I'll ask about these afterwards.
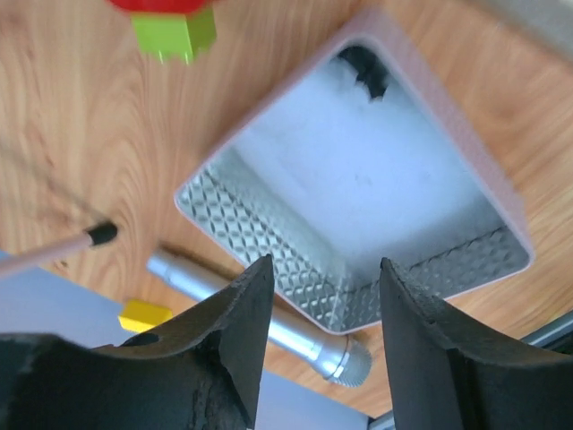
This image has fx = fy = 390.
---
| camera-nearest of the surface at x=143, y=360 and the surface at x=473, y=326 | The surface at x=143, y=360 |
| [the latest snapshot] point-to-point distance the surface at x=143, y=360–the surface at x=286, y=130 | 9.0 inches |
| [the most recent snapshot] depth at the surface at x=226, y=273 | 15.1 inches |
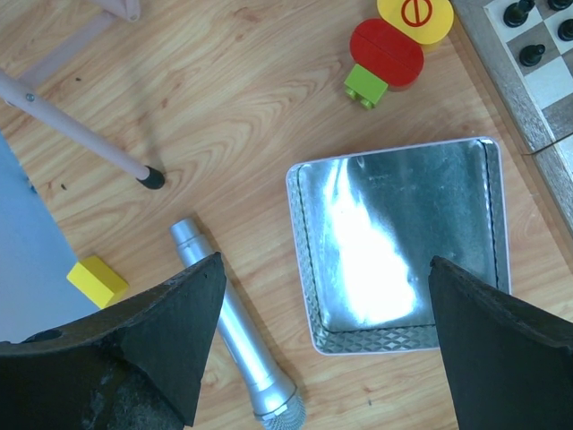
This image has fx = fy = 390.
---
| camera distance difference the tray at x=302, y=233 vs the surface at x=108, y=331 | 11.0 inches |
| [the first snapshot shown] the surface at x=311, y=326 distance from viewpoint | 14.7 inches |
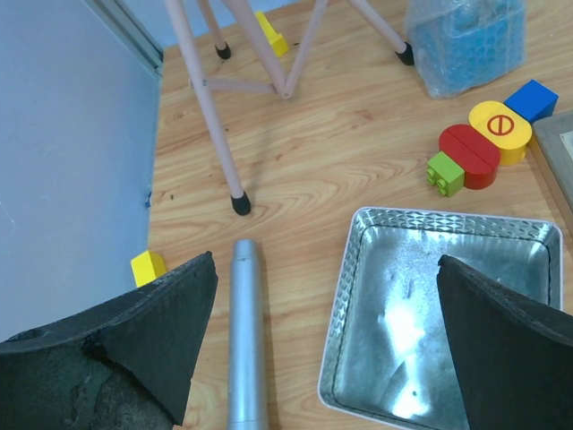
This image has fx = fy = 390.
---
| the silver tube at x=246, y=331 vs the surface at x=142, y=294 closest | The surface at x=142, y=294 |
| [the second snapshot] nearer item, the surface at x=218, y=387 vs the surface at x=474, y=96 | The surface at x=474, y=96 |
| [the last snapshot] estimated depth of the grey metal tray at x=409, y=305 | 13.5 inches |
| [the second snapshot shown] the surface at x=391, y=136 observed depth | 13.5 inches |
